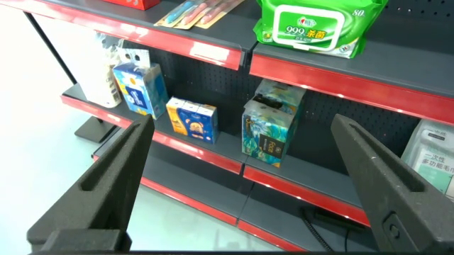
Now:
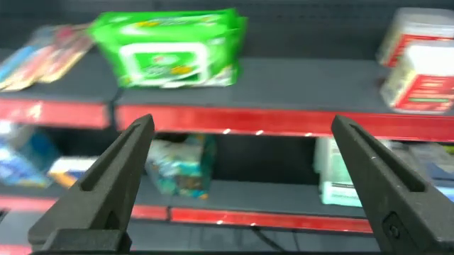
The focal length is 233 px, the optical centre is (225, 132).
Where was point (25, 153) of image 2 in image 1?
[150, 88]
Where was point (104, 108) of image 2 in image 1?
[243, 54]
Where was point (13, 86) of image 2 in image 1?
[179, 27]
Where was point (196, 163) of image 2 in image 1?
[285, 128]
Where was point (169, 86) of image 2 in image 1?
[299, 48]
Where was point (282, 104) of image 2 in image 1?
[400, 82]
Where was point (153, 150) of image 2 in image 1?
[251, 107]
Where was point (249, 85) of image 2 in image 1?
[368, 62]
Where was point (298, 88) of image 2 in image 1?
[418, 74]
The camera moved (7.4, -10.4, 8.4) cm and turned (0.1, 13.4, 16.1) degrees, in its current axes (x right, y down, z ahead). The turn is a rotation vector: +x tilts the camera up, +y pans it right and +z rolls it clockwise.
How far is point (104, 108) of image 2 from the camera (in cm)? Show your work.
In image 1: (243, 54)
Lens distortion: small
With the camera's turn undone = (243, 54) rotated by (-0.1, -13.4, -16.1) degrees = (166, 59)
Parallax in x = 166 - 104 = 62 px
Pixels from centre = 166 - 225 = -59 px
Depth = (focal length × move right - pixels from centre × move ahead) / parallax = (233 × 7.4 - (-59) × 8.4) / 62 = (1724.2 - (-495.6)) / 62 = 2219.8 / 62 = 35.8 cm
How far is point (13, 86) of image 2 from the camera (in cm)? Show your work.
In image 1: (179, 27)
Lens distortion: small
With the camera's turn undone = (179, 27) rotated by (-0.1, -13.4, -16.1) degrees = (88, 44)
Parallax in x = 88 - 13 = 75 px
Pixels from centre = 88 - 225 = -137 px
Depth = (focal length × move right - pixels from centre × move ahead) / parallax = (233 × 7.4 - (-137) × 8.4) / 75 = (1724.2 - (-1150.8)) / 75 = 2875 / 75 = 38.3 cm
